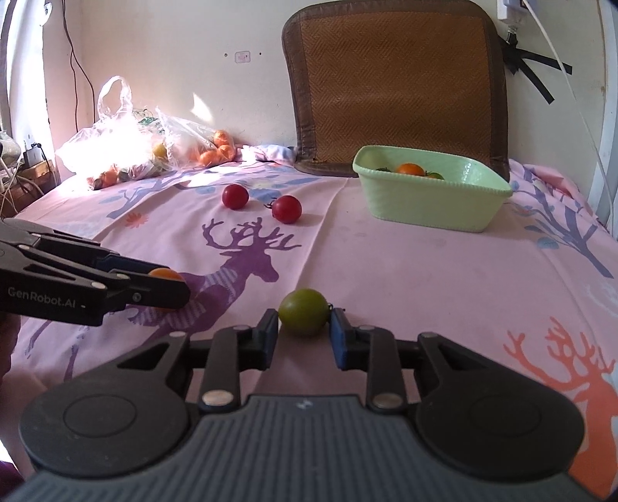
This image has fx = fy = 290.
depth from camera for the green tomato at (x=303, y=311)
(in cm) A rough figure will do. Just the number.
13
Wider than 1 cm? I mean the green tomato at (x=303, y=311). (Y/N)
Y
